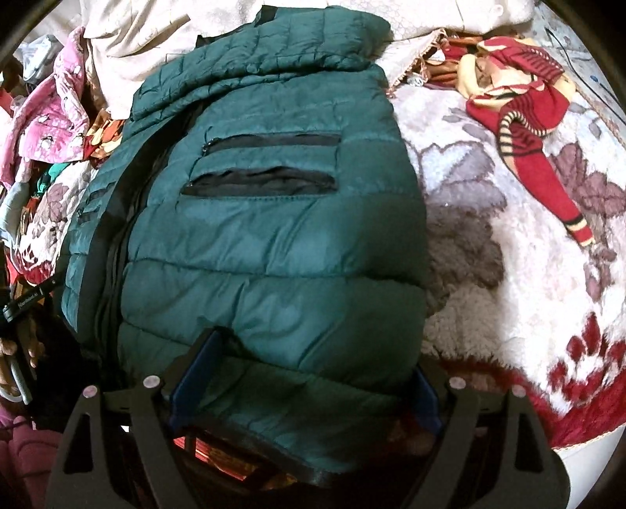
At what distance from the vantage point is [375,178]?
0.117 m

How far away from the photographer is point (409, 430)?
92 mm

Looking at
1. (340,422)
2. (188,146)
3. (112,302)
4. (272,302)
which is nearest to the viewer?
(340,422)

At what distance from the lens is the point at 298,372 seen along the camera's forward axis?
0.303ft

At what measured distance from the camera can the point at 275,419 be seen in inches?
3.45

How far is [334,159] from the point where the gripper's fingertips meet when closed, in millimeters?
102

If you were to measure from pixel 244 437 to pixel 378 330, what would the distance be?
8.1 cm

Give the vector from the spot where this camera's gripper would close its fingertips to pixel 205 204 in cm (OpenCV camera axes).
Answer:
(-6.3, -7.6, 0.7)

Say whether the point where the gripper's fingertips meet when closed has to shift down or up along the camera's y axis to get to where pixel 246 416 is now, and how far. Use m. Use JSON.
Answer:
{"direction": "down", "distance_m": 0.033}

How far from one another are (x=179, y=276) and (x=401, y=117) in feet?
0.716

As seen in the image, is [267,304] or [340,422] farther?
[267,304]

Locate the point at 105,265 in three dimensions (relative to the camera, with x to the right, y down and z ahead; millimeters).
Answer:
(-180, -1, 162)

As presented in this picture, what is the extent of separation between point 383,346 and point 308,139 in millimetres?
133

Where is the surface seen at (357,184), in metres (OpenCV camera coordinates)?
(0.028, -0.043, 0.118)

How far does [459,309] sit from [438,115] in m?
0.184

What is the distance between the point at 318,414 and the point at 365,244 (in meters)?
0.073

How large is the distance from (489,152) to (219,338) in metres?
0.231

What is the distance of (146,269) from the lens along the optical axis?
0.137 meters

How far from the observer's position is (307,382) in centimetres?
8.9

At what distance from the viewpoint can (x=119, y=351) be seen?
13.4 cm

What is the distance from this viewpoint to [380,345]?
0.280 ft

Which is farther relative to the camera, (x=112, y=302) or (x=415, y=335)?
(x=112, y=302)

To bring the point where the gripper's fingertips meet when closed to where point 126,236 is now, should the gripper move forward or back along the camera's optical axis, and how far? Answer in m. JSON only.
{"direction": "forward", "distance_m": 0.026}

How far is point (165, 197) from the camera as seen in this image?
0.157 metres

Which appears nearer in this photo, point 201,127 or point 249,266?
point 249,266

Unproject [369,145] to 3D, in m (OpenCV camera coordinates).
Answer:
(0.040, -0.074, 0.129)

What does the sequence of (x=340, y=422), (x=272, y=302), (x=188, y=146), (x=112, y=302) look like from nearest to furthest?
1. (x=340, y=422)
2. (x=272, y=302)
3. (x=112, y=302)
4. (x=188, y=146)
